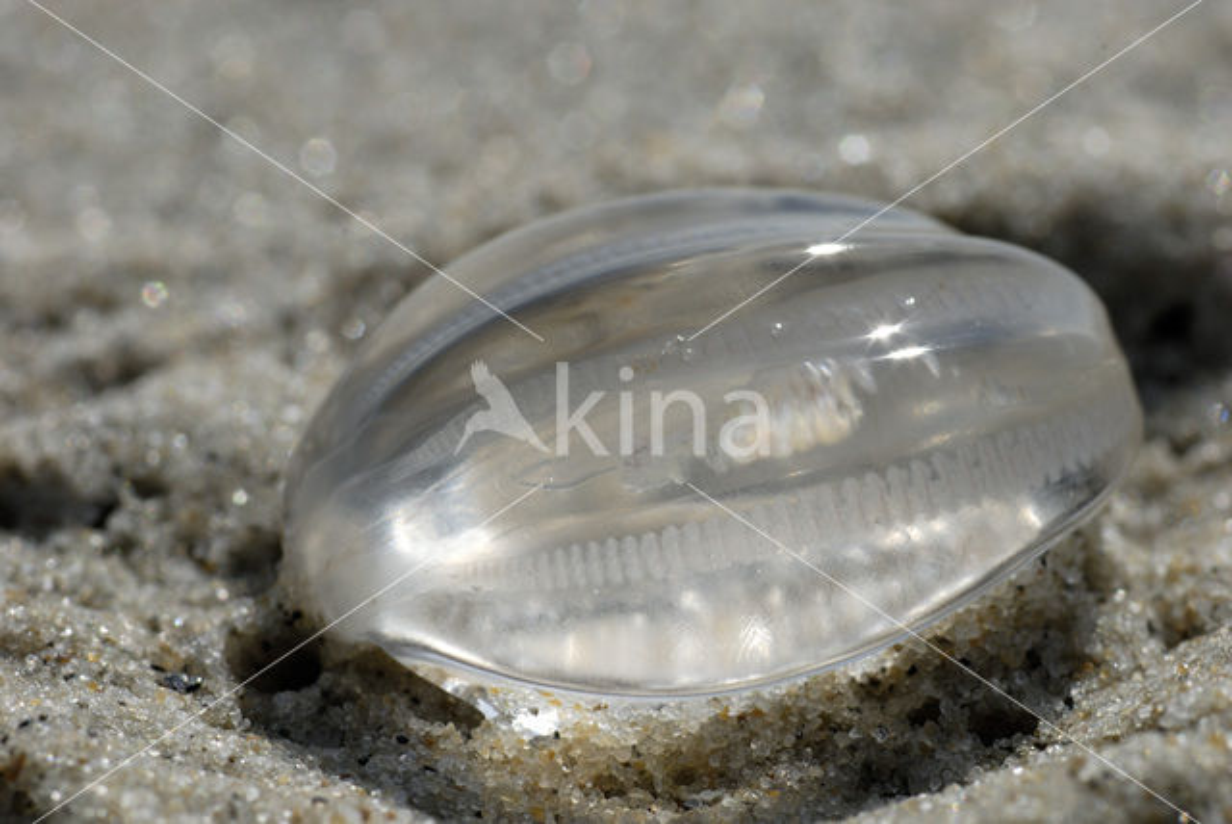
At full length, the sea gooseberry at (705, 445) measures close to 19 millimetres.
